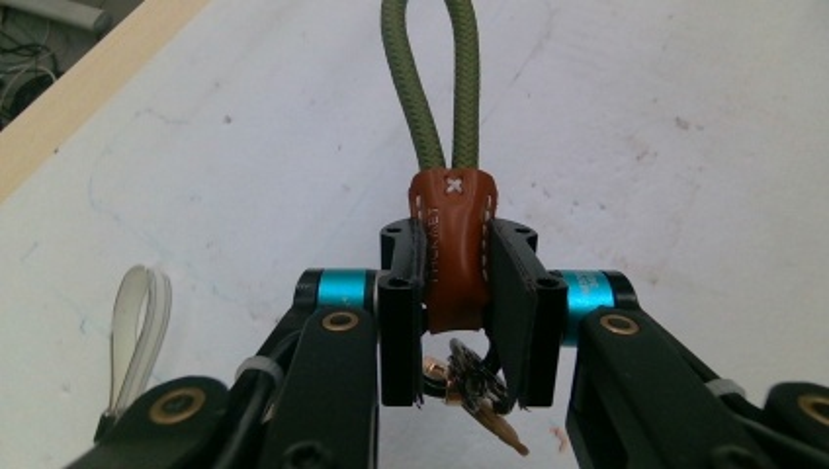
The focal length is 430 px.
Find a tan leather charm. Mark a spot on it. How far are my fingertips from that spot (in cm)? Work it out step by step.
Where the fingertips would meet: at (450, 262), depth: about 11.4 cm
Tan leather charm: at (452, 194), depth: about 12.0 cm
Forward = object depth - fingertip depth = 12.0 - 11.4 = 0.6 cm
Right of the fingertips: about 0.1 cm
Down from the fingertips: about -1.9 cm
Distance = sqrt(forward^2 + right^2 + down^2) = sqrt(0.6^2 + 0.1^2 + (-1.9)^2) = 2.0 cm
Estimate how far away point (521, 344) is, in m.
0.082
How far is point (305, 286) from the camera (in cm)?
8.7
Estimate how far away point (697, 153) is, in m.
0.238
